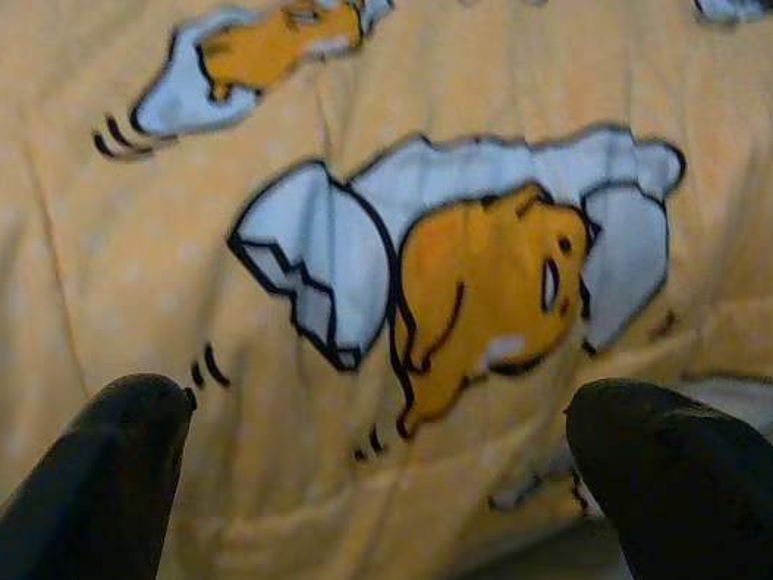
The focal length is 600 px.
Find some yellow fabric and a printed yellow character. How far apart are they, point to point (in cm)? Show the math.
Yellow fabric: pixel (59, 213), depth: about 30.1 cm
Printed yellow character: pixel (489, 265), depth: about 35.9 cm
Difference in the image plane: about 23.3 cm
Depth difference = 35.9 - 30.1 = 5.8 cm
Straight-line distance = sqrt(difference in the image plane^2 + depth difference^2) = sqrt(23.3^2 + 5.8^2) = 24.0 cm
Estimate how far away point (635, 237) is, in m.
0.391
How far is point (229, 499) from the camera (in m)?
0.342
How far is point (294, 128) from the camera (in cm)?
35.7
